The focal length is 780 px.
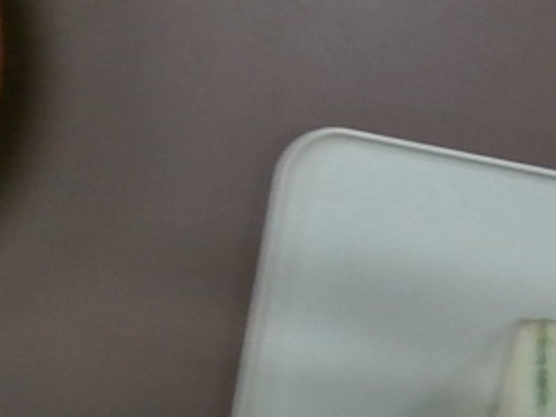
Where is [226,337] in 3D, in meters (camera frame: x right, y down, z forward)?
(-0.029, 0.076, 0.471)

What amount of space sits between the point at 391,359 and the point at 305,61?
181mm

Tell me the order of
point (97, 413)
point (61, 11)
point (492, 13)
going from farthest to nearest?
point (97, 413), point (61, 11), point (492, 13)

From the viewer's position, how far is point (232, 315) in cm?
46.8

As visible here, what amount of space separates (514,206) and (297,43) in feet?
0.51

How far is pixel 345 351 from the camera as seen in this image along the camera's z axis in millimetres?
462

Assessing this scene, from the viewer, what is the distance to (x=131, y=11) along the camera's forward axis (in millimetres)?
452

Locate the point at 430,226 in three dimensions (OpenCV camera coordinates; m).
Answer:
(0.088, 0.010, 0.445)

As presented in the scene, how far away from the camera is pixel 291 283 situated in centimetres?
46.0

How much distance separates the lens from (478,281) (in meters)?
0.45

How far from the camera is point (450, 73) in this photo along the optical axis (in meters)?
0.43

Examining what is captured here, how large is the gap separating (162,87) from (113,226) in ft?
0.28

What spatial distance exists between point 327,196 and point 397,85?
0.07m

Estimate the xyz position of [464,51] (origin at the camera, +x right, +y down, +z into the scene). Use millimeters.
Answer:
(105, -88, 430)

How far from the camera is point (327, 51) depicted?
441 millimetres

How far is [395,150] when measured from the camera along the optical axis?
17.40 inches

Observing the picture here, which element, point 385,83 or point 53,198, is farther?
point 53,198

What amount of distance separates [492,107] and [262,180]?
0.14 m

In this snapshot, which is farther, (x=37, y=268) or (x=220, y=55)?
(x=37, y=268)

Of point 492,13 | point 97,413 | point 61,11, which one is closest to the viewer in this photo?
point 492,13

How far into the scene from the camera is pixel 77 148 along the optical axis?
1.529ft

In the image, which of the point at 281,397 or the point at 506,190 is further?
the point at 281,397

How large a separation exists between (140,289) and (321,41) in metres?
0.18
